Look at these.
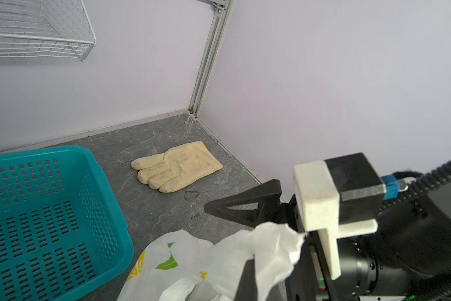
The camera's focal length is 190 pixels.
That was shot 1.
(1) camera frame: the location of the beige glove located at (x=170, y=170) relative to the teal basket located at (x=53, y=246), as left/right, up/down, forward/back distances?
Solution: right: 4.9 inches, up: 4.6 inches, forward: 8.3 inches
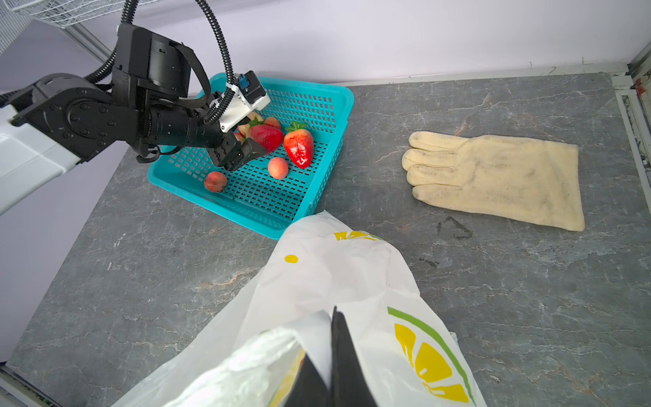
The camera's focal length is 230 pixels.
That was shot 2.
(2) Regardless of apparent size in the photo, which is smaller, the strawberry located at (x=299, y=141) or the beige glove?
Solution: the strawberry
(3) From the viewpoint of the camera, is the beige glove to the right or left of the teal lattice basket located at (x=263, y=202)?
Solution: right
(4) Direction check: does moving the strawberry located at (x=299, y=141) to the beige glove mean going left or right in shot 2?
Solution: right
